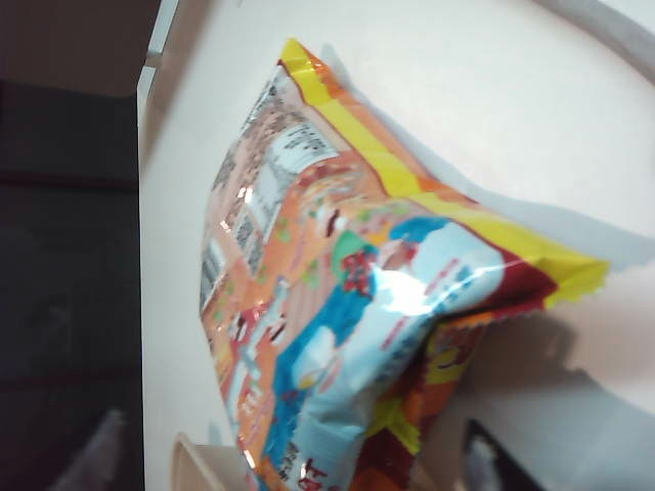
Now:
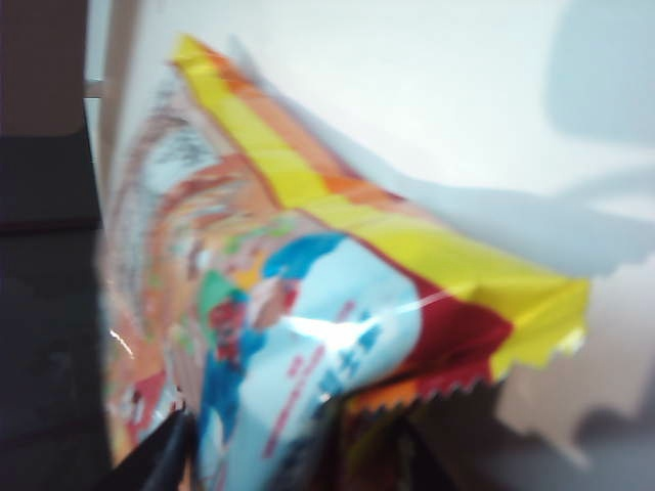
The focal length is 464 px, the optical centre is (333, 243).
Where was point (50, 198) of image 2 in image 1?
[71, 158]
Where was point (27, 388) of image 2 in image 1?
[23, 337]
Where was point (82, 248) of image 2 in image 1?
[95, 210]
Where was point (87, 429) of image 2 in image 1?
[75, 385]
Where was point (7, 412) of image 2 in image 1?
[1, 357]
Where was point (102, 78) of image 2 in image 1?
[162, 52]
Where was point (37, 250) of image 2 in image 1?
[52, 205]
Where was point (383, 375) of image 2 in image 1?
moved
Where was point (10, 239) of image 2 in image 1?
[28, 191]
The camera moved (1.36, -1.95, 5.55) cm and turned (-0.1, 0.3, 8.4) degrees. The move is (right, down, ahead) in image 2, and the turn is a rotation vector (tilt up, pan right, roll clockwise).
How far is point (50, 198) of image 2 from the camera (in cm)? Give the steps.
Match in image 1: (71, 158)
Lens distortion: small
Without the rotation = (71, 158) rotated by (0.1, -0.3, -8.4) degrees = (58, 196)
Shift in x = 58 - 50 = 8 px, too small to triangulate
Estimated depth ≈ 274.2 cm
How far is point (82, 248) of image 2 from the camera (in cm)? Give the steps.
Match in image 1: (95, 210)
Lens distortion: small
Without the rotation = (95, 210) rotated by (0.1, -0.3, -8.4) degrees = (90, 244)
Shift in x = 90 - 82 = 8 px, too small to triangulate
Estimated depth ≈ 273.6 cm
